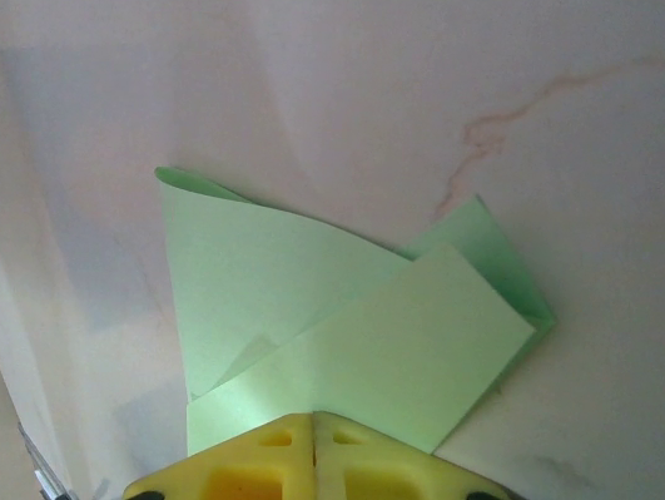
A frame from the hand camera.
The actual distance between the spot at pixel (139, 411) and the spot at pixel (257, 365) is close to four inches.
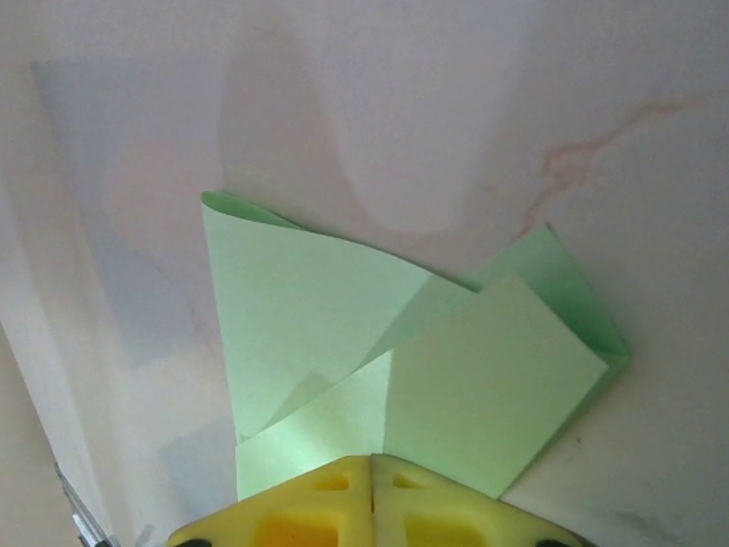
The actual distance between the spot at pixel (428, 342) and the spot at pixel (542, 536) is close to one inch.
